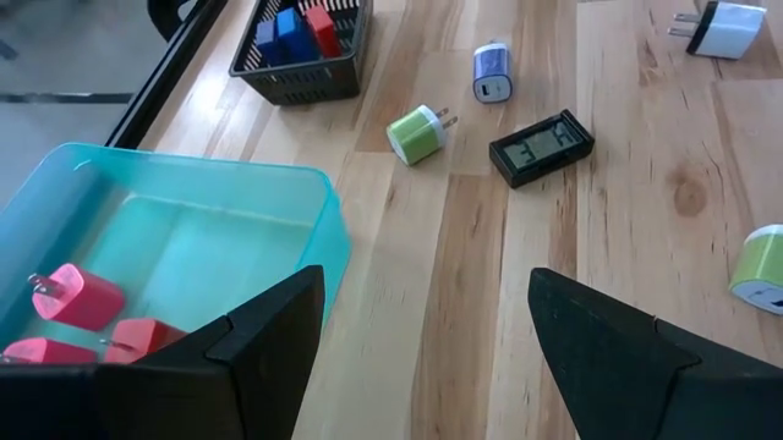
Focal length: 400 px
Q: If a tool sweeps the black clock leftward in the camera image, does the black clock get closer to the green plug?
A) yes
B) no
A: A
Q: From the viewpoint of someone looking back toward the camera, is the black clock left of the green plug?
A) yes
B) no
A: A
